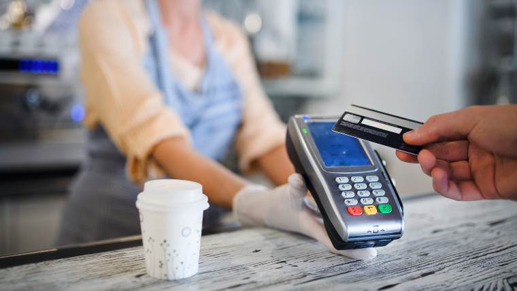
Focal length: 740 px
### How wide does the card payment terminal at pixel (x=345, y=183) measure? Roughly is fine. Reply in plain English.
I'd estimate 9 cm.

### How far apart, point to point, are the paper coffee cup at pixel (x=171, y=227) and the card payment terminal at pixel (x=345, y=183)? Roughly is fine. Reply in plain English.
21 cm

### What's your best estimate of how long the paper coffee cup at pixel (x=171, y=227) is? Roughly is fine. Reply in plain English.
About 10 cm.

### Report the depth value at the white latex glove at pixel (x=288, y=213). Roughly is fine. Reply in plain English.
Somewhere near 88 cm.

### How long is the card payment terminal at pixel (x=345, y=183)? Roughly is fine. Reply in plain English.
Estimated 17 cm.

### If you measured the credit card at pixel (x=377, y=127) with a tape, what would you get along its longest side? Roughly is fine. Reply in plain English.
It's about 9 cm long.

